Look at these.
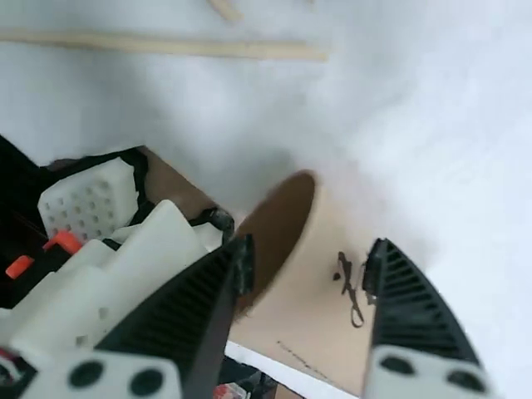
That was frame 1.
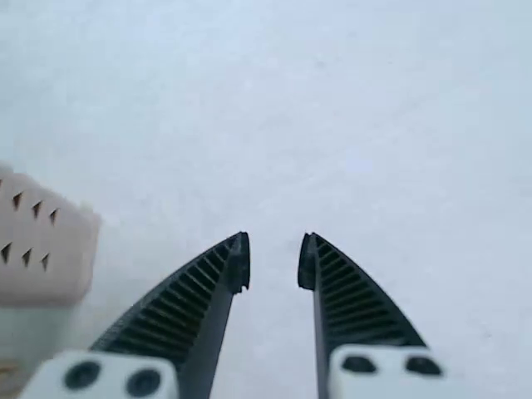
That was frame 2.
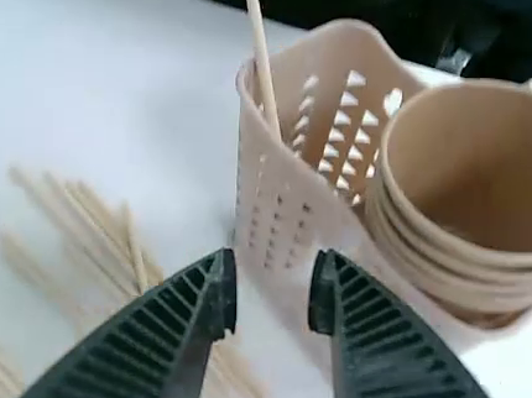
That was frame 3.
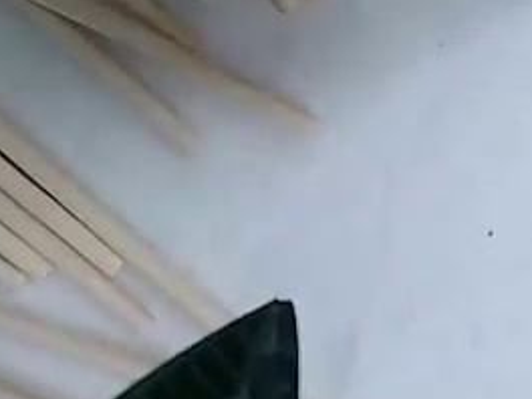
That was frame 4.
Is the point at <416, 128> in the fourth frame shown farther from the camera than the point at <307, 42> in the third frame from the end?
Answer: Nope
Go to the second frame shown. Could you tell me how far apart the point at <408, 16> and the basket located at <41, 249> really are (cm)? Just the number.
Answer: 32.3
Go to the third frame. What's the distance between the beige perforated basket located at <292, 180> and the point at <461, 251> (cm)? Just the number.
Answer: 7.9
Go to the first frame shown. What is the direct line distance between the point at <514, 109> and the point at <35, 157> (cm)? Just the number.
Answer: 22.6
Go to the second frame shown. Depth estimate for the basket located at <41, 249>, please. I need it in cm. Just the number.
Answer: 20.6
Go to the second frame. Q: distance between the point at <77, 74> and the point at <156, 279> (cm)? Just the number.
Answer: 19.3
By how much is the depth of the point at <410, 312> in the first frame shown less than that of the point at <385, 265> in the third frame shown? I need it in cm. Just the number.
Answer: 10.4
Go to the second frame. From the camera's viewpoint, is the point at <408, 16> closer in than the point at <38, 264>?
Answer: Nope
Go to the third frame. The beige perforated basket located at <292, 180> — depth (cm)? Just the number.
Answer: 22.5
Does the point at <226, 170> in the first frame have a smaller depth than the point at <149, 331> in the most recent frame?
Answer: Yep
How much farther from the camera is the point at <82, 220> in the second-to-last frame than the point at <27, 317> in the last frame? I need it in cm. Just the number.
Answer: 15.0
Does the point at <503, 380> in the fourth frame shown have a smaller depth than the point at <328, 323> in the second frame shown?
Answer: Nope
